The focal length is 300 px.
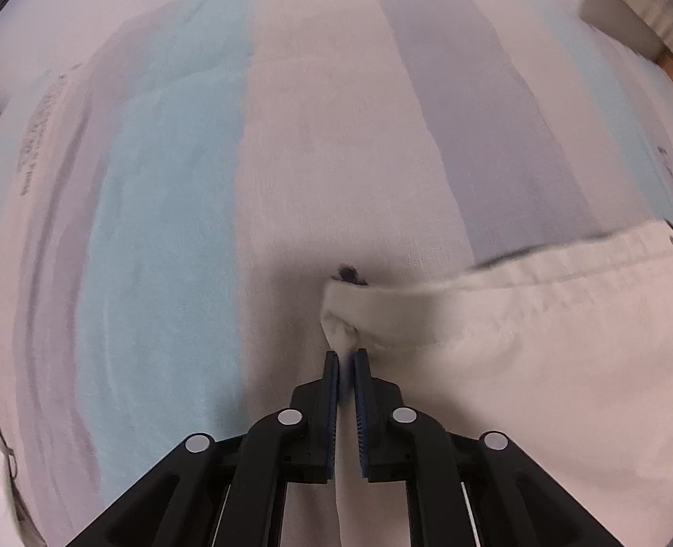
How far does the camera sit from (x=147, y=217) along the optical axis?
0.586 feet

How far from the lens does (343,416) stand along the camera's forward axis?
0.389 ft

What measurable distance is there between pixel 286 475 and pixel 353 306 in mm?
94

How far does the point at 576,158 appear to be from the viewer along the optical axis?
0.197 meters

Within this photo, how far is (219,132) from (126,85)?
0.686 feet

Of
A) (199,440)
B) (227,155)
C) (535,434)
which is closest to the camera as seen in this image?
(199,440)

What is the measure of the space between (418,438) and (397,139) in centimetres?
19.0

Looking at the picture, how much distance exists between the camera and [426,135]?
7.73 inches

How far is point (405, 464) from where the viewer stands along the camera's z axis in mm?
63

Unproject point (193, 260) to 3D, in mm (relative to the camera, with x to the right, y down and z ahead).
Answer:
(-88, -9, 167)

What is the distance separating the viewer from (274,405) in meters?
0.140

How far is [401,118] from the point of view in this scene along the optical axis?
201mm

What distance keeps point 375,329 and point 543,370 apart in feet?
0.333

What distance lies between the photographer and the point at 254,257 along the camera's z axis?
167 mm

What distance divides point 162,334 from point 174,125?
0.175m

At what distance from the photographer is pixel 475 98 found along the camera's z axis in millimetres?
213

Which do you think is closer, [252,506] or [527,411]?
[252,506]

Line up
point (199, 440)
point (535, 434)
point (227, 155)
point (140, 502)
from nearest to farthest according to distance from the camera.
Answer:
point (140, 502)
point (199, 440)
point (535, 434)
point (227, 155)

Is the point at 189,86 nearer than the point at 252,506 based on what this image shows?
No

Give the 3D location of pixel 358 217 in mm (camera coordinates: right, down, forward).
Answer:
(13, -33, 174)

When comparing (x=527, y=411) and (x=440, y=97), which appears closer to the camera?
(x=527, y=411)

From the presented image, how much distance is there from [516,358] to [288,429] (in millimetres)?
127

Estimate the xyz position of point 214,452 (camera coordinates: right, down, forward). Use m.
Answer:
(-0.032, 0.045, 0.061)
